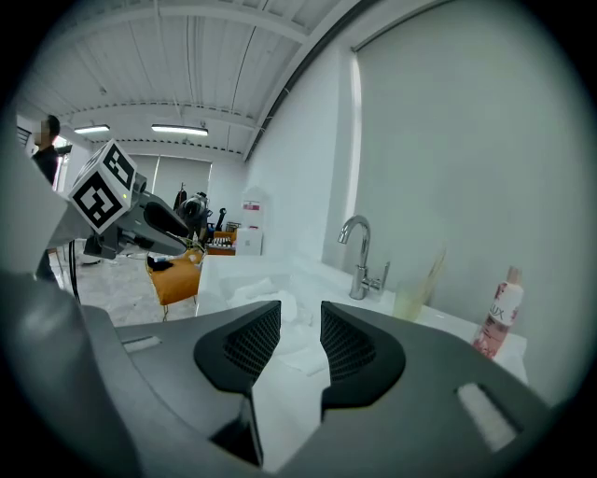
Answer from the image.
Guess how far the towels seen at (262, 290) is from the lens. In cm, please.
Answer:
48.4 cm
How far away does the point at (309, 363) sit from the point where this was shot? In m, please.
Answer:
0.247 m
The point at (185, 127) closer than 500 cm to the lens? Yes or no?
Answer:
yes
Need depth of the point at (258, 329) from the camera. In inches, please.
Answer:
3.1 in
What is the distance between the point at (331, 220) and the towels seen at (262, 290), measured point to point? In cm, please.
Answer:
43.5 cm
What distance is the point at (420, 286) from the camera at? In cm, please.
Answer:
25.6 cm
